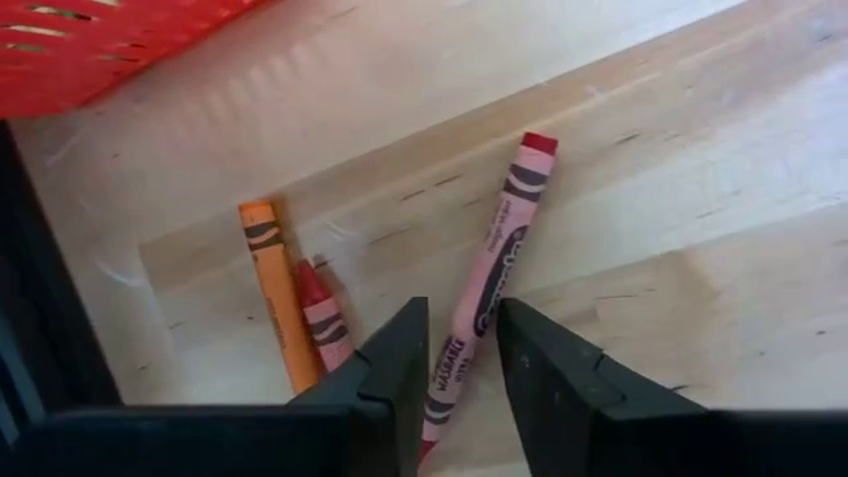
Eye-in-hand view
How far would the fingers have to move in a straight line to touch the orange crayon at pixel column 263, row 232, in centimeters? 5.9 centimeters
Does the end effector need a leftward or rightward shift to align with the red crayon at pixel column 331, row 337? left
